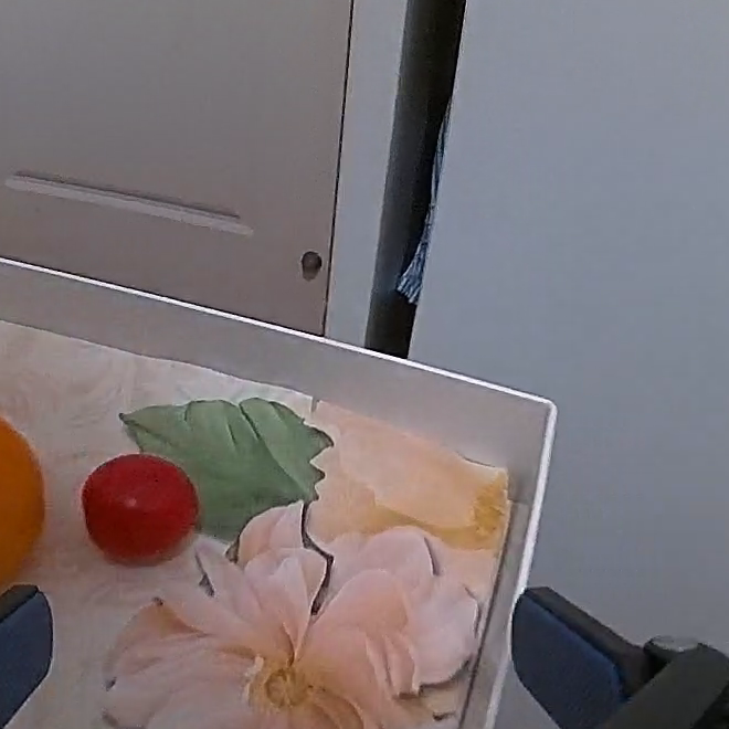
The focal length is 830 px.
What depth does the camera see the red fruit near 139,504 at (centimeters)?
Roughly 23.3 cm
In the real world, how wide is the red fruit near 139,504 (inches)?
Roughly 1.3 in
